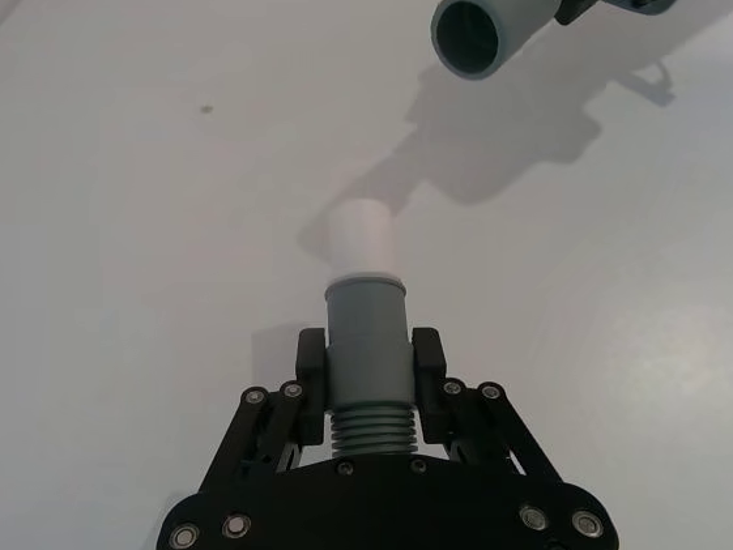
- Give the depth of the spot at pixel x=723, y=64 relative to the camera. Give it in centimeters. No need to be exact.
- Around 29 centimeters
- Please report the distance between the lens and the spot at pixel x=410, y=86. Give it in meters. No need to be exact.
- Around 0.31 meters
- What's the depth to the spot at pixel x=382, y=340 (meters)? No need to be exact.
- Around 0.15 meters
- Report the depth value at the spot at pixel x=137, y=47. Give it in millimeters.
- Around 330 millimeters
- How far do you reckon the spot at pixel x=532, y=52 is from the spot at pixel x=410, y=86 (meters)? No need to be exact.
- Around 0.08 meters
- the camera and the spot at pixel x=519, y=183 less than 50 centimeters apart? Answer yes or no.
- Yes
